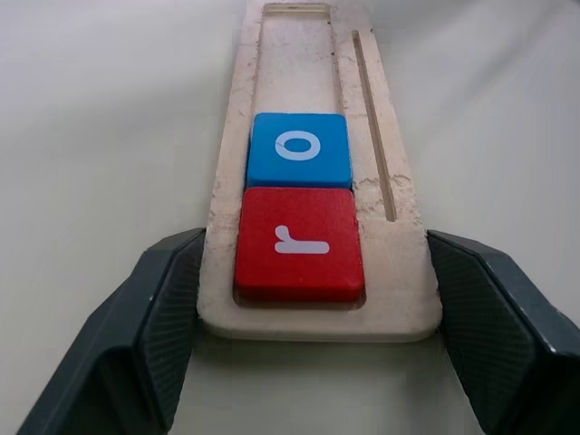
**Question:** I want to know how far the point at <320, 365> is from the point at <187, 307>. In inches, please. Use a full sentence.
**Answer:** The point at <320, 365> and the point at <187, 307> sit about 1.5 in from each other.

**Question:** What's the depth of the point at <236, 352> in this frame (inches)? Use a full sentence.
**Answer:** The z-distance from the camera to the point at <236, 352> is 3.7 in.

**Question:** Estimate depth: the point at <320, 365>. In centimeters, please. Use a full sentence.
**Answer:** Looking through the camera, the point at <320, 365> is about 9.0 cm away.

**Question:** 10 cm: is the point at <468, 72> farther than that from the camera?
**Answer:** Yes.

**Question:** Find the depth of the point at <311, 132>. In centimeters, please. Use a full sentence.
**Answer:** The estimated depth of the point at <311, 132> from the camera is 11.8 cm.

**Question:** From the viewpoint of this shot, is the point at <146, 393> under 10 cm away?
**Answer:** Yes.

